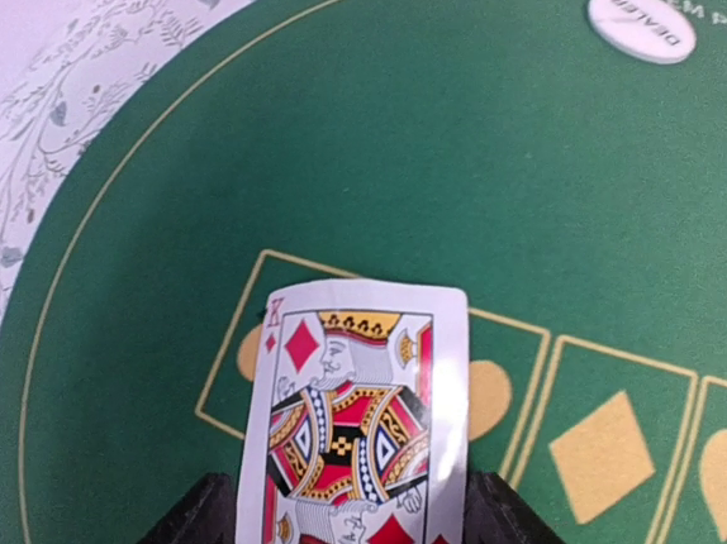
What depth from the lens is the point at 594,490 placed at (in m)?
0.088

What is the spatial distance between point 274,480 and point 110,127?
182 mm

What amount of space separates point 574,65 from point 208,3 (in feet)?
0.654

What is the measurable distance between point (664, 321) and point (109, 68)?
29.2 cm

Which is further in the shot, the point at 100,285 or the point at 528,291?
the point at 100,285

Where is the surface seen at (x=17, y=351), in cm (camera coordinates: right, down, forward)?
(-15.3, 3.5, 14.6)

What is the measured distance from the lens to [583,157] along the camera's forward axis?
0.120 metres

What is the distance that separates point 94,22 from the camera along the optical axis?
0.817 feet

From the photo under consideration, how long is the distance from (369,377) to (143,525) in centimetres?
8.9

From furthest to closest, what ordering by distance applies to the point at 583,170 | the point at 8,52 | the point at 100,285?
the point at 8,52 → the point at 100,285 → the point at 583,170

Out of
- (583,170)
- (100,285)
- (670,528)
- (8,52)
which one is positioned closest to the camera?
(670,528)

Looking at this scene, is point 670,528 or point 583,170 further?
point 583,170

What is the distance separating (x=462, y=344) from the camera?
0.107 metres

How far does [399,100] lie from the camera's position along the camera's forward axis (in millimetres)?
143

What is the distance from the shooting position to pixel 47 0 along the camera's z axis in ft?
0.832

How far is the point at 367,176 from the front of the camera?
134mm

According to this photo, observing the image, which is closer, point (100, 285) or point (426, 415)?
point (426, 415)

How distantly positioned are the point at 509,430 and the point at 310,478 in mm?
51

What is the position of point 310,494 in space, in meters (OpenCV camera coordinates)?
(-0.013, 0.055, 0.096)

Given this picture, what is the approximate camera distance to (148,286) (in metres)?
0.139

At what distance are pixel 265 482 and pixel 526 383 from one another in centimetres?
7.2

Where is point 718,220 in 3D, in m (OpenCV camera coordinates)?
(0.110, -0.016, 0.102)

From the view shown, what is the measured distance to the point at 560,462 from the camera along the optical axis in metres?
0.093
